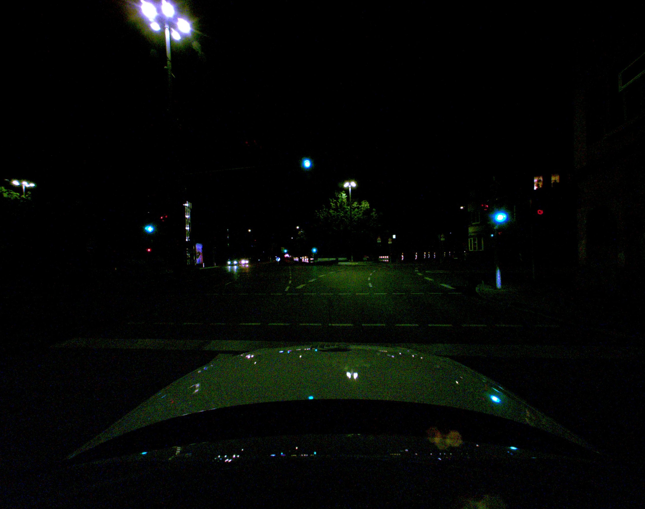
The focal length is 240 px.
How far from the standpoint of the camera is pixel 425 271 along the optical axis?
1822 centimetres

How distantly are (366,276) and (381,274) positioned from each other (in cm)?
225

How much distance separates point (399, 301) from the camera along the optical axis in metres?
7.74

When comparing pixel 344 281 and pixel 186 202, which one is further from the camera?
pixel 344 281

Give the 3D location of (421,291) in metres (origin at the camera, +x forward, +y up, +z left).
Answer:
(9.65, -1.51, -3.78)

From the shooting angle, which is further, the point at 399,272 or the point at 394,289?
the point at 399,272

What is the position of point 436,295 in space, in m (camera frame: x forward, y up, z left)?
(8.51, -1.49, -3.87)

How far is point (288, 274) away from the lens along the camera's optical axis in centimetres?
2008

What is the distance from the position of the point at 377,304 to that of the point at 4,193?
1794 inches

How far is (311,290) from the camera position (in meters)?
10.6

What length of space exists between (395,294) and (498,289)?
12.8 ft

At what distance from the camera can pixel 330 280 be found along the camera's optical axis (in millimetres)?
14335

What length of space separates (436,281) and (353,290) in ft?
17.0

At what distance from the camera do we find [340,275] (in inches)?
712

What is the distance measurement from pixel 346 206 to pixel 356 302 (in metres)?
34.5

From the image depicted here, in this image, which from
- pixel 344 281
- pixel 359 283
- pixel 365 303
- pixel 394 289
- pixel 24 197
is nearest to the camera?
pixel 365 303

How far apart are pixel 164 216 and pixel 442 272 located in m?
65.4

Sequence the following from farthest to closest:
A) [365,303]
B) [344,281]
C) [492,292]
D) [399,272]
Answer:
1. [399,272]
2. [344,281]
3. [492,292]
4. [365,303]

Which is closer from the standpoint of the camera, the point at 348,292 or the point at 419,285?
the point at 348,292

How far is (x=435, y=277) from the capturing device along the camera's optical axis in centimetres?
1405

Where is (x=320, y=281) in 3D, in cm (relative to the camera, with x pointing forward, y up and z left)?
(1434, -165, 38)

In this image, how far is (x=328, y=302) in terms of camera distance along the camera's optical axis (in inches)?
311

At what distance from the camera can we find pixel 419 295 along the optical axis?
28.7ft
